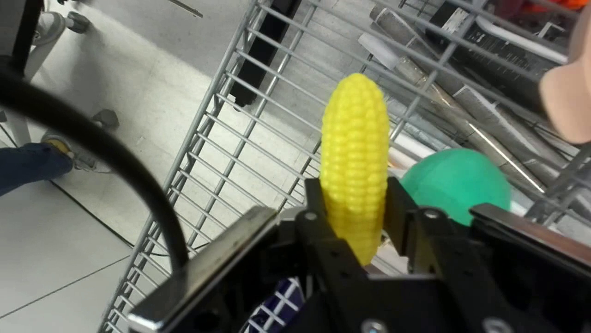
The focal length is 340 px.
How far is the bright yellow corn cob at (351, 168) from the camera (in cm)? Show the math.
Physical span ≈ 3.0 cm
Opposite edges: (321, 167), (386, 170)
Span in the image = √((386 - 321)² + (170 - 167)²) = 65 px
Distance from the camera = focal length × physical span / span in the image = 340 × 3.0 / 65 = 15.7 cm
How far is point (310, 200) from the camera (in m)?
0.141
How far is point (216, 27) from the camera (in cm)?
106.7
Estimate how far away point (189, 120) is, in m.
1.147
